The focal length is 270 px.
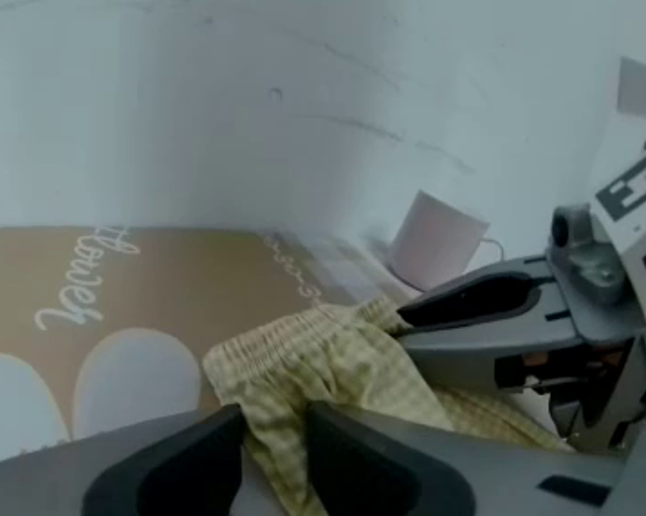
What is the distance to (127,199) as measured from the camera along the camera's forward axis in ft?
0.648

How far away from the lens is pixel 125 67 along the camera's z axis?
0.492ft

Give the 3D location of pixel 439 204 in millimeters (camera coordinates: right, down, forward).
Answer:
(112, -51, 259)

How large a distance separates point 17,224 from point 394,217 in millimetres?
431

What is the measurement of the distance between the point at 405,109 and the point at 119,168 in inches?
12.03

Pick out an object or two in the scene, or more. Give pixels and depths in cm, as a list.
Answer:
- waistband (280, 343): 11.6 cm

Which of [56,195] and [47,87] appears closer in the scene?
[47,87]

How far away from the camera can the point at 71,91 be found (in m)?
0.134

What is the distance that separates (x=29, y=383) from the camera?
70 mm

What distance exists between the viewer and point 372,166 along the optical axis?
32.0 centimetres

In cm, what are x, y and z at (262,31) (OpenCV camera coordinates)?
(-4.2, -19.2, 19.0)

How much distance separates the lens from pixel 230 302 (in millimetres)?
173

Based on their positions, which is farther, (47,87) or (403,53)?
(403,53)

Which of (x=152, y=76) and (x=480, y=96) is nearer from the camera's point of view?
(x=152, y=76)

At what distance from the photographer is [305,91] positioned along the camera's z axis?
236 mm

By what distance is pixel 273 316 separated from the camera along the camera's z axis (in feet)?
0.577

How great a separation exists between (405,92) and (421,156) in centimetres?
8.8

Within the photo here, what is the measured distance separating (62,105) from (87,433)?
0.747ft
